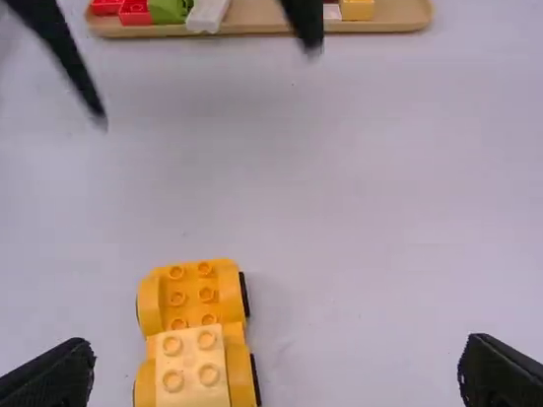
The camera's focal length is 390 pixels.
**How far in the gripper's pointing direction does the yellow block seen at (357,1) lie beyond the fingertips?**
38.7 cm.

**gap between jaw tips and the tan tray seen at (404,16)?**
44.2 cm.

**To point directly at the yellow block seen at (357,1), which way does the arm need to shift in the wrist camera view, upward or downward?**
Up.

